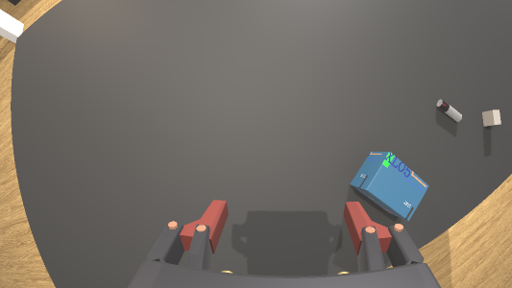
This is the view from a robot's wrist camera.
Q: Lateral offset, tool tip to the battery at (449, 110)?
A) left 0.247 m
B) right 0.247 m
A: B)
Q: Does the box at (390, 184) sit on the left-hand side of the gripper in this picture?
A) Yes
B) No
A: B)
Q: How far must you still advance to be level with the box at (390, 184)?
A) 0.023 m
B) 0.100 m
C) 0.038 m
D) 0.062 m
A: B)
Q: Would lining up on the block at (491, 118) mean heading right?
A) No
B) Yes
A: B)
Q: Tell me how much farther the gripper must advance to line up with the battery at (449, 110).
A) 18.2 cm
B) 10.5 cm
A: A)
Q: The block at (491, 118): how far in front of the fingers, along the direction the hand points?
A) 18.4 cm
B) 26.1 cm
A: A)
